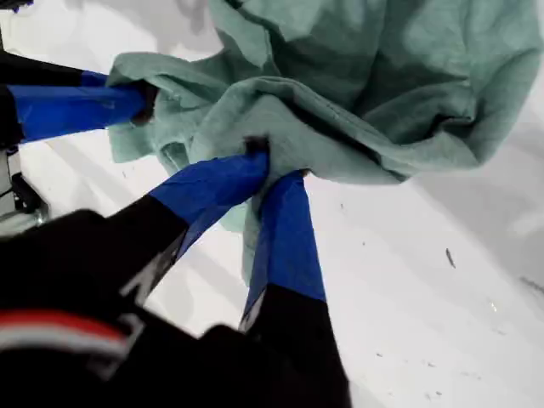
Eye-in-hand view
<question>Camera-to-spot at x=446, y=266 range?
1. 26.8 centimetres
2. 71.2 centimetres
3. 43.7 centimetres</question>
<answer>1</answer>
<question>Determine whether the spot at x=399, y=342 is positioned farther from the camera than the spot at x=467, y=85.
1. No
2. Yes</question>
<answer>2</answer>
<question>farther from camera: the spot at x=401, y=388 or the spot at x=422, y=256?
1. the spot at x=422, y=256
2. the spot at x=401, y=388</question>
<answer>2</answer>
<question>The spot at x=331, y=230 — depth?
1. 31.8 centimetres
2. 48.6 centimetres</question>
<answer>1</answer>
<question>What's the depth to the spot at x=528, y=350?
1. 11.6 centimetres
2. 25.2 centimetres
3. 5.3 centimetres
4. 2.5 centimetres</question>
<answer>2</answer>
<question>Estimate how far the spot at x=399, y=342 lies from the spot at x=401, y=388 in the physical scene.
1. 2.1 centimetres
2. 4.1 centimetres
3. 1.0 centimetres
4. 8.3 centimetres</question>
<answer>2</answer>
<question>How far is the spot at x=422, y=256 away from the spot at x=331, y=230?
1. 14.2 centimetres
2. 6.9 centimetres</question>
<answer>2</answer>
